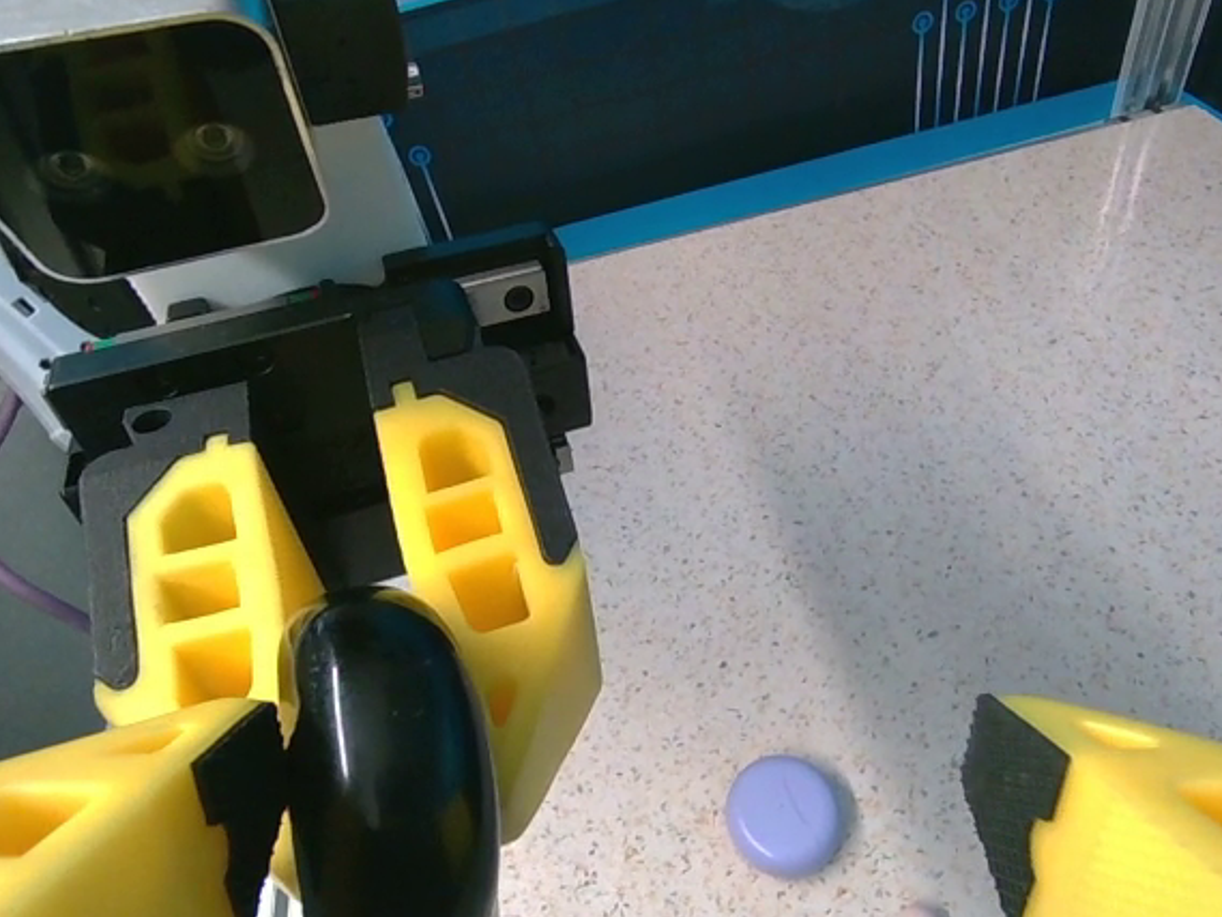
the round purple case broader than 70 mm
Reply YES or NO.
NO

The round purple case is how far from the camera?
approximately 354 mm

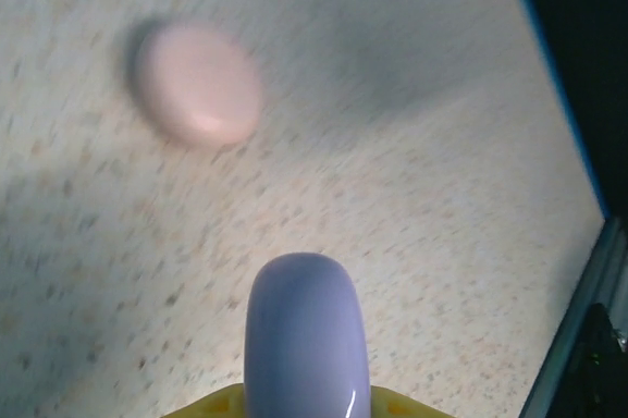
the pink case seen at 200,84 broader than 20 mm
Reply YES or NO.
YES

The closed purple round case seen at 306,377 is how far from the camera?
approximately 60 mm

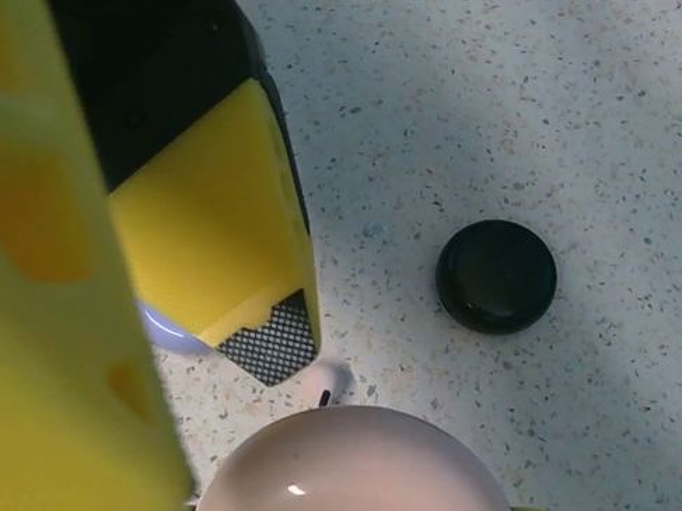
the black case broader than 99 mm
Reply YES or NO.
NO

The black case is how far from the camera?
approximately 222 mm

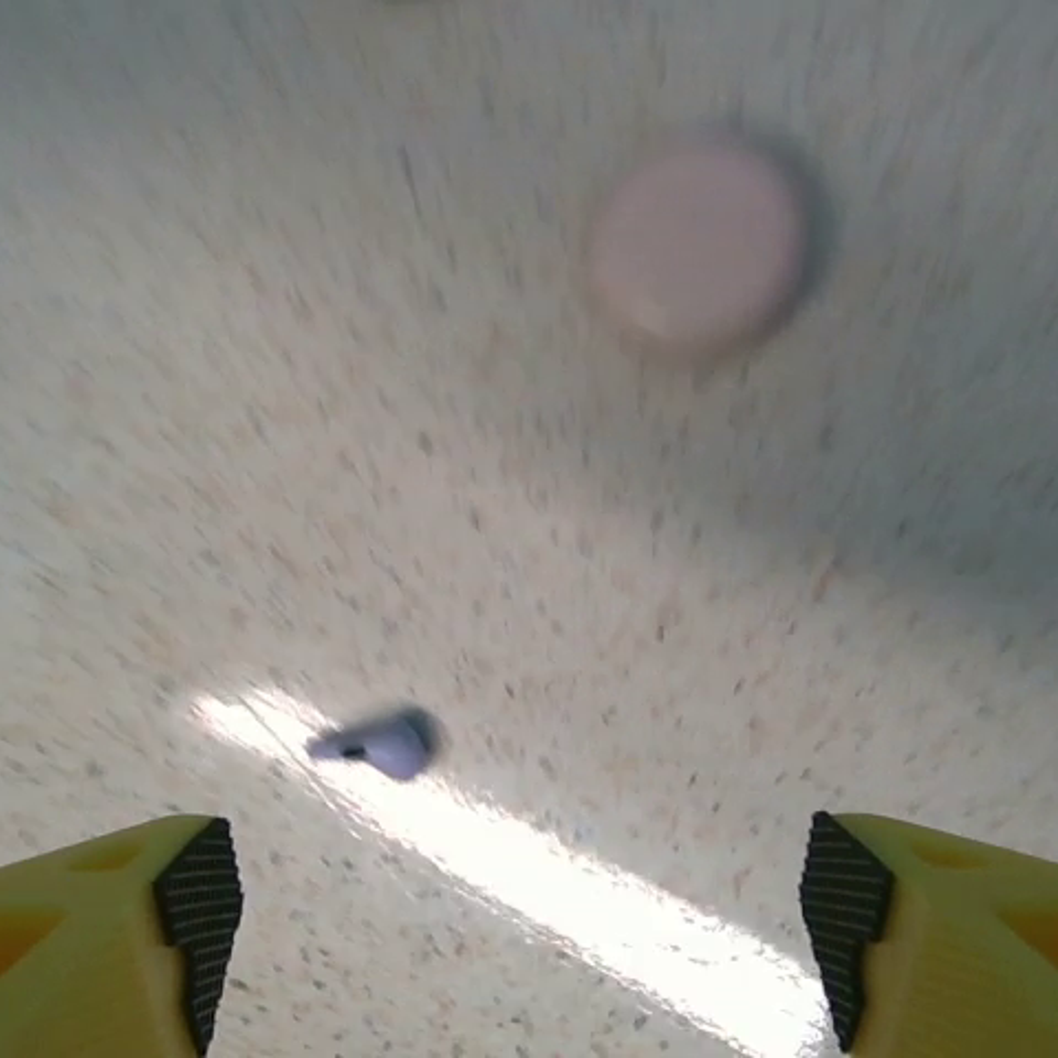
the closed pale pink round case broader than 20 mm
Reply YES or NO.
YES

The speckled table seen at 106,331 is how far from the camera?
approximately 250 mm

